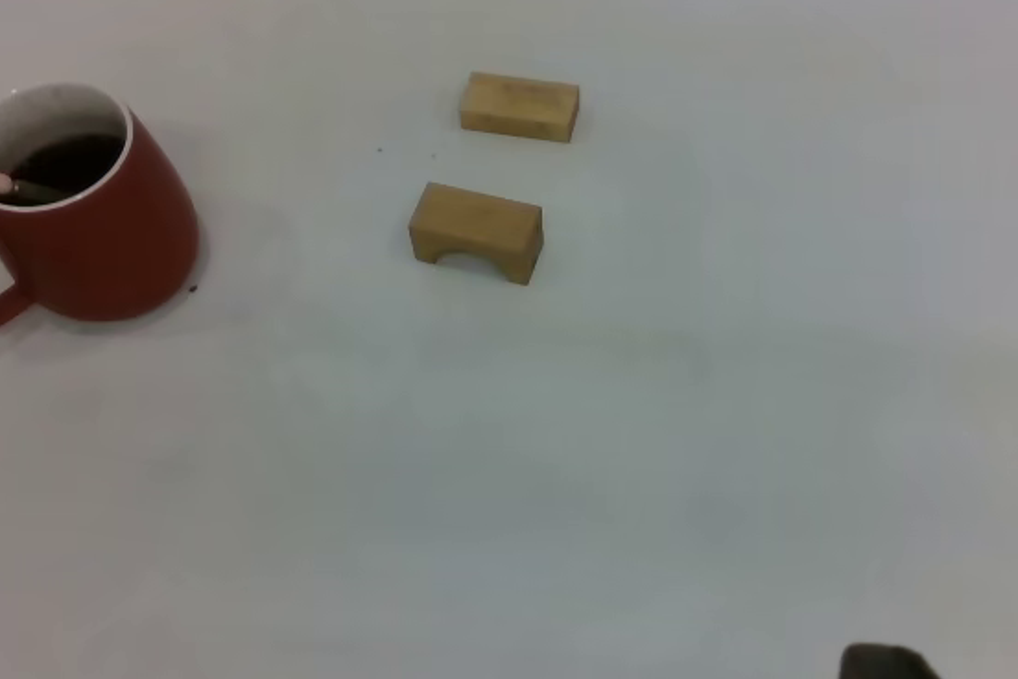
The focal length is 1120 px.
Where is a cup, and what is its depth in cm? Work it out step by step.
Location: (98, 220)
Endpoints: (80, 85), (80, 320)
Size in the image = 320 - 85 = 235 px
Physical size ≈ 11.0 cm
Depth = focal length × physical size / size in the image = 1120 × 11.0 / 235 = 52.4 cm
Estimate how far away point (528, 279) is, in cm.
57.0
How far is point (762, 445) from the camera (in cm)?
52.7
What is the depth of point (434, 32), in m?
0.66
